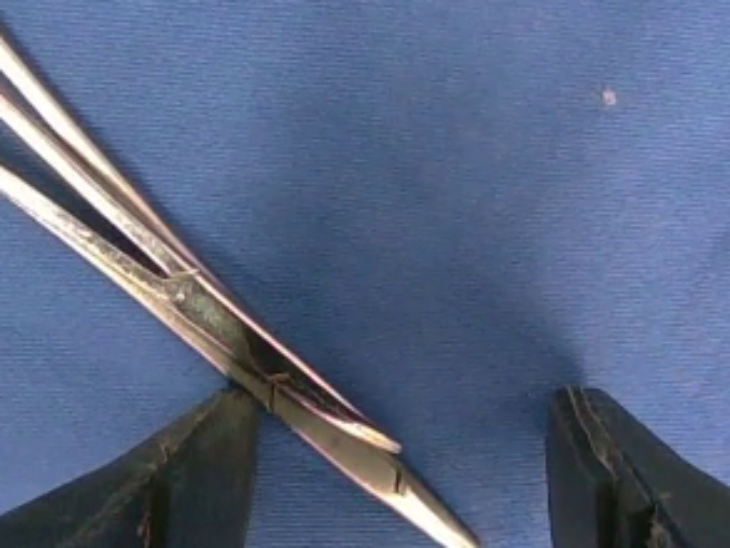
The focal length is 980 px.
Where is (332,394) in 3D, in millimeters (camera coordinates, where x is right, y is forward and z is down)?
(-5, 148, 18)

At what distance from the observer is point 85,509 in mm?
94

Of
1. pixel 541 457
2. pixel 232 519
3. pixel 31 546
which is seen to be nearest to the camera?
pixel 31 546

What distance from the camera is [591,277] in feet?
0.474

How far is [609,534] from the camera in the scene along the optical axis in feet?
0.317

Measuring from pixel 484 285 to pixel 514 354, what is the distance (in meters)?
0.012

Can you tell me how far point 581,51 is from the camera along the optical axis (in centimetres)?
13.6

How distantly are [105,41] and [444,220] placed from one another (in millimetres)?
52

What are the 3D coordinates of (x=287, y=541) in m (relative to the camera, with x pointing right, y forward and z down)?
(-0.012, 0.155, 0.042)

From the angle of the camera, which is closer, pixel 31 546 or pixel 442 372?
pixel 31 546

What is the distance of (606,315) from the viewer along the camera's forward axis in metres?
0.146

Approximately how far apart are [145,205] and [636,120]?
7.1cm

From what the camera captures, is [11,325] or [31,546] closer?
[31,546]

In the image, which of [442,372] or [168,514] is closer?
[168,514]

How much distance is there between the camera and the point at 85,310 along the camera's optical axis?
0.476 ft

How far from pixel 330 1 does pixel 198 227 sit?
0.037 metres

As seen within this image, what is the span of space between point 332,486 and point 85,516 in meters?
0.065

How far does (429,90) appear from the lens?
13.7 centimetres

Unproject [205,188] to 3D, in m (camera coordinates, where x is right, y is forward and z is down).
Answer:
(-0.022, 0.141, -0.012)

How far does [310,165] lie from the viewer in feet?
0.459

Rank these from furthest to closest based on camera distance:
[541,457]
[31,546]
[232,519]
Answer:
[541,457], [232,519], [31,546]

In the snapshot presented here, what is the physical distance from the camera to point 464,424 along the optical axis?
0.150 meters

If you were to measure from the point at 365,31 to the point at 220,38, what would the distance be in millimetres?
20
